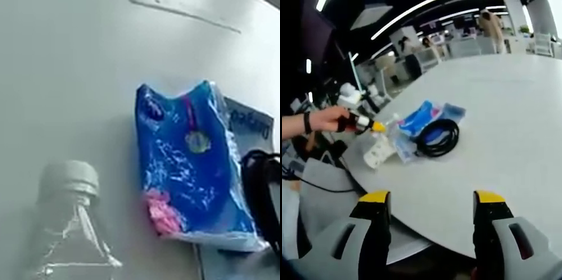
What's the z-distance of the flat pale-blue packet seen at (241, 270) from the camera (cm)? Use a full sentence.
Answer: As far as I can tell, the flat pale-blue packet seen at (241, 270) is 18.2 centimetres from the camera.
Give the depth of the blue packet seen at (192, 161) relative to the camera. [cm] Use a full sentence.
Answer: The distance from the camera to the blue packet seen at (192, 161) comes out to 19.2 centimetres.
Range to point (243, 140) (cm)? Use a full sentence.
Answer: Point (243, 140) is at a depth of 26.8 centimetres.
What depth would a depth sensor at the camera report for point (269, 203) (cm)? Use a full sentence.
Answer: Point (269, 203) is at a depth of 20.9 centimetres.
